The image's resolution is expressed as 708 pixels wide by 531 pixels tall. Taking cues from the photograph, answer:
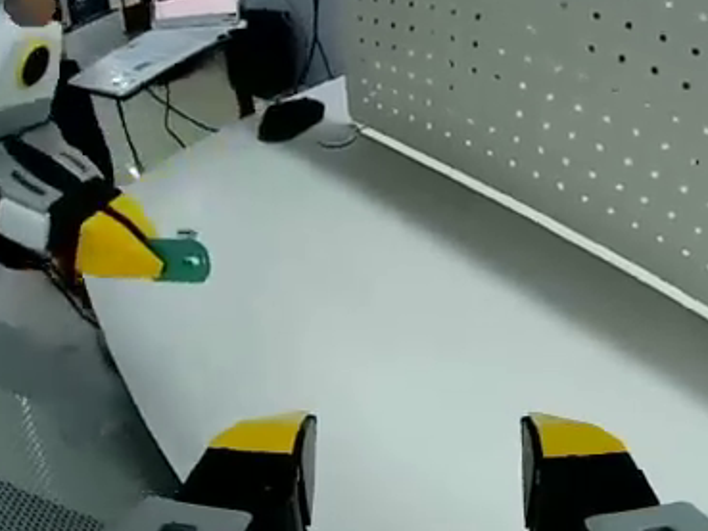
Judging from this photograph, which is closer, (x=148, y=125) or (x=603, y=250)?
(x=603, y=250)

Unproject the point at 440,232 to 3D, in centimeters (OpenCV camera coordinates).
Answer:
(7.9, -3.0, 36.6)

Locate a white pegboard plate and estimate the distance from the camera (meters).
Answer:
[680,46], 0.169 meters

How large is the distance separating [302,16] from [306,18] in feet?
0.120

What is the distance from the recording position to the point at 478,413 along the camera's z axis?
0.247 metres

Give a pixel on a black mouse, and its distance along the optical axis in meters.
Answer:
(290, 115), 0.529 meters

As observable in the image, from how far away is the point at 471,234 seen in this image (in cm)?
36.0

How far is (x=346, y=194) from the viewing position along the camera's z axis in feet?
1.372

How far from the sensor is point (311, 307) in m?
0.324

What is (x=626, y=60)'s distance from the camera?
0.207m

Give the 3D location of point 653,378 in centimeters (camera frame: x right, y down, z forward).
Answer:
(21.6, 9.2, 23.3)

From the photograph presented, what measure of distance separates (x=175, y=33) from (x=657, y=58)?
0.785 m

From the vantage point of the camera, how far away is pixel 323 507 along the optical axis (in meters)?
0.216

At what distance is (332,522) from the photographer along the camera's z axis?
0.209 metres

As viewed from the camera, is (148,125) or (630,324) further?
(148,125)

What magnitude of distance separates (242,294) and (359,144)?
24.9 cm

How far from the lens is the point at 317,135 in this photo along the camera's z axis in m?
0.514

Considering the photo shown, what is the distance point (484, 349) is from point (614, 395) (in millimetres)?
104

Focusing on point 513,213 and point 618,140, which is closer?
point 618,140
